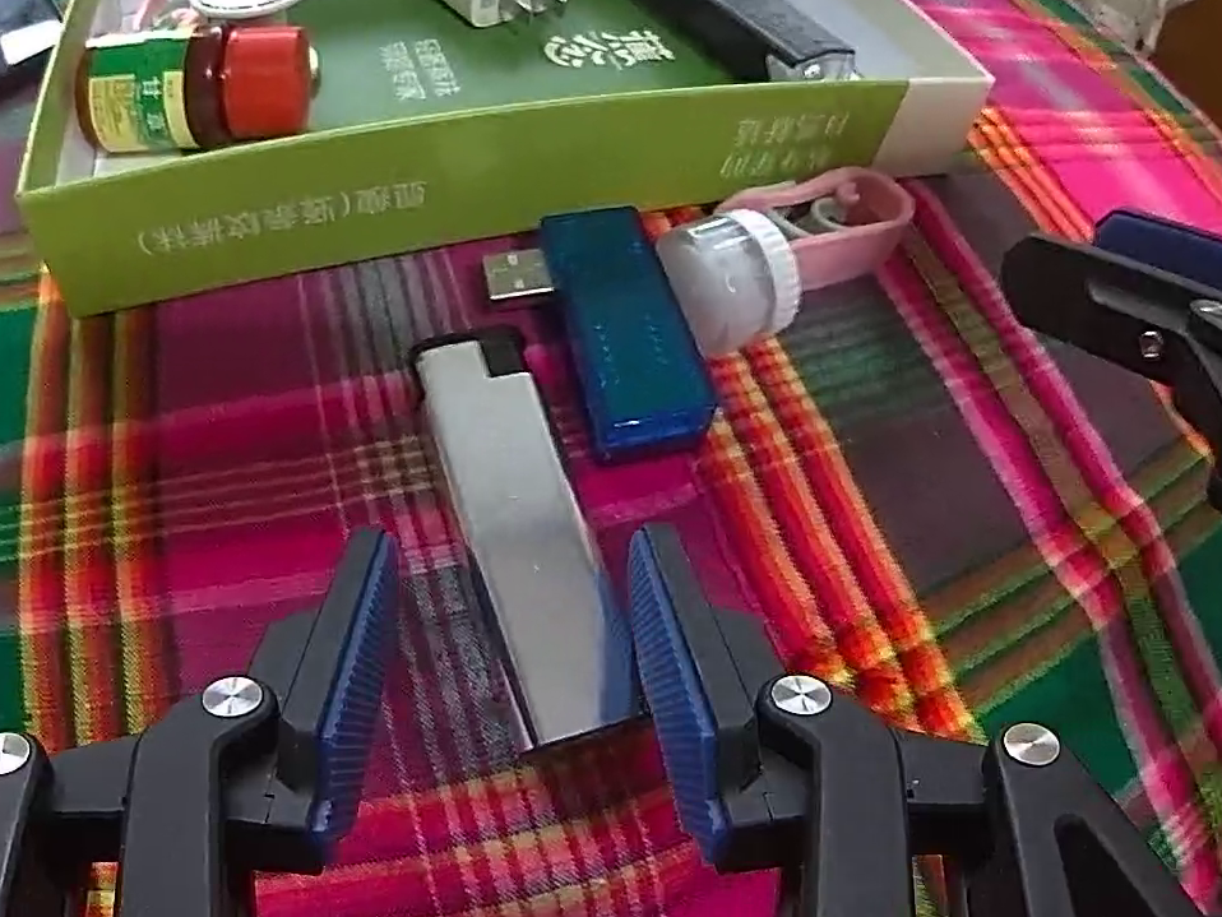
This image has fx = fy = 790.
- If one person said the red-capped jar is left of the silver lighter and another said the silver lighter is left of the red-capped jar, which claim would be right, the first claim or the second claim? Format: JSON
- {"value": "the first claim"}
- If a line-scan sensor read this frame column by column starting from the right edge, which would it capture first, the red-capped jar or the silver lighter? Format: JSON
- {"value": "the silver lighter"}
